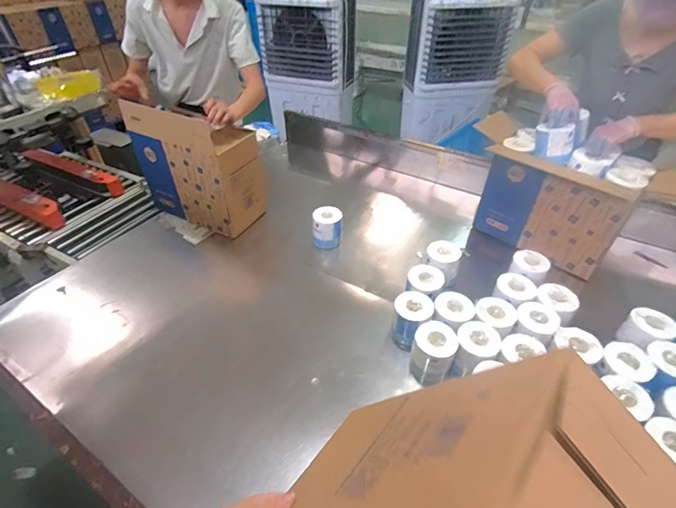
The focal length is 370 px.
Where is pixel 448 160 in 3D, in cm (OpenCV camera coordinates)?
(46.9, -39.4, 157.1)

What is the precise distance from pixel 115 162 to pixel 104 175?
1.551 feet

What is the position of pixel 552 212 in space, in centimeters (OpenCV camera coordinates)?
(66.5, -13.0, 115.5)

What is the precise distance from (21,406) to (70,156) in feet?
6.329

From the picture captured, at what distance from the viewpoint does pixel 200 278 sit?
4.281 ft

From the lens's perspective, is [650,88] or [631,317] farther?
[650,88]

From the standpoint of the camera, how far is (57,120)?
157.2 centimetres

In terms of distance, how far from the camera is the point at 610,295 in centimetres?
122.7

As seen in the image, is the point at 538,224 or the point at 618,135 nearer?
the point at 618,135

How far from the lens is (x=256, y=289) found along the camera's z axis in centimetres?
135.7

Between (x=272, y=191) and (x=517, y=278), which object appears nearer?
(x=517, y=278)

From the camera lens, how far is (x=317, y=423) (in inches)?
33.71

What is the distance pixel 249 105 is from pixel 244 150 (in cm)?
21.1

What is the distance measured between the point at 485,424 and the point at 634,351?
2.596 feet

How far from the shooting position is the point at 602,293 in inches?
48.79

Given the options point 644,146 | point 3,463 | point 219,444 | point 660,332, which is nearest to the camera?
point 219,444

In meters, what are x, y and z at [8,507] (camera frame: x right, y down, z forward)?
(-1.294, 0.994, 1.457)

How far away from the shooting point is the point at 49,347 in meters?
1.145

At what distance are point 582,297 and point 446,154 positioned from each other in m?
0.740

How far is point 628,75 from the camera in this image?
107.8 cm

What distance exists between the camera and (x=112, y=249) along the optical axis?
4.283ft

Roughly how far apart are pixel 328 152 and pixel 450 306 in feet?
4.444

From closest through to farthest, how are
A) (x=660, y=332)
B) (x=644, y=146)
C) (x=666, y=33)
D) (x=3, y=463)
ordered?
(x=660, y=332), (x=666, y=33), (x=644, y=146), (x=3, y=463)
